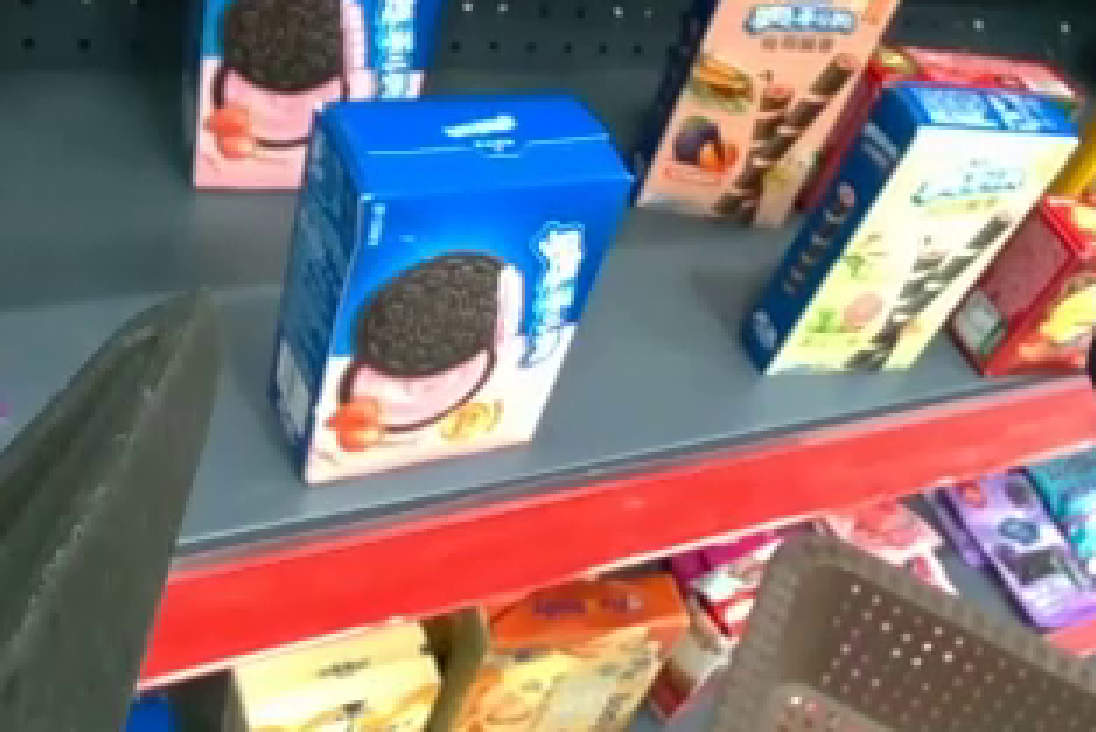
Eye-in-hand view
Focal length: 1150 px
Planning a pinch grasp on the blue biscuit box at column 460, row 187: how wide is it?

About 10.8cm across.

